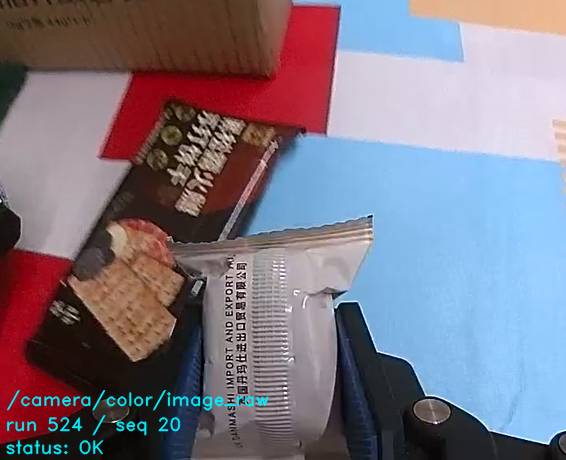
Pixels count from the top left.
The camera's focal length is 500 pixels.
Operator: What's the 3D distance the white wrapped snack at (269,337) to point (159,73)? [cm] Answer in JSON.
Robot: {"value_cm": 15.9}
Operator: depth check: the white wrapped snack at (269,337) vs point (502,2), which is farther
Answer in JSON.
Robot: {"value": "point (502,2)"}
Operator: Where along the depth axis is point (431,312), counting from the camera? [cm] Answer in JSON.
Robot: {"value_cm": 16.0}
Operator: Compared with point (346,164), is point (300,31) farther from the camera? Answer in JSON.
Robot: {"value": true}
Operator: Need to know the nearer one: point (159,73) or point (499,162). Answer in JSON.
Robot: {"value": "point (499,162)"}
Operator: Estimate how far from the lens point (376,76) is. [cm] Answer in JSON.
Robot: {"value_cm": 20.6}
